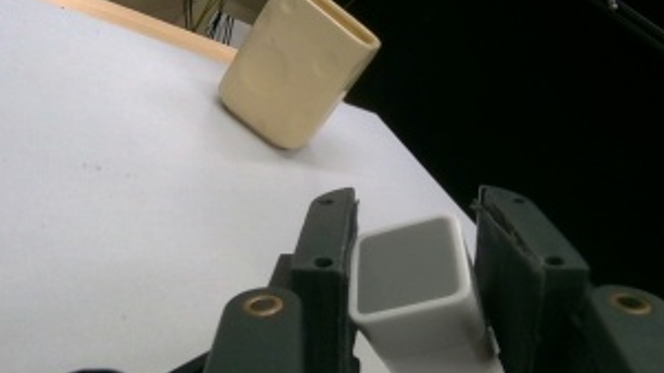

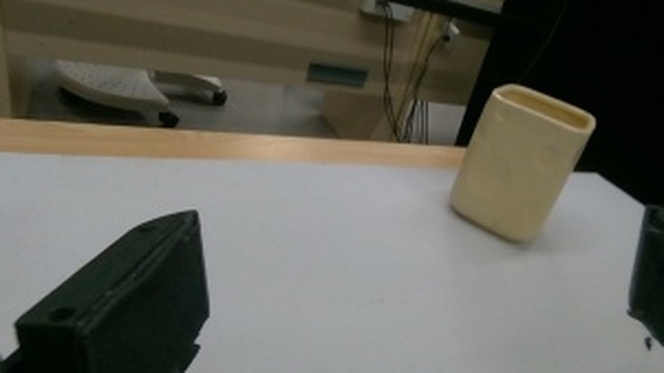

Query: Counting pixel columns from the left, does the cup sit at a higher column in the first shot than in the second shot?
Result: no
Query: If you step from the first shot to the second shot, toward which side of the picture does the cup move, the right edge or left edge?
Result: right edge
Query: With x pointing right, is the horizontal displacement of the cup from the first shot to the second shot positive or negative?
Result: positive
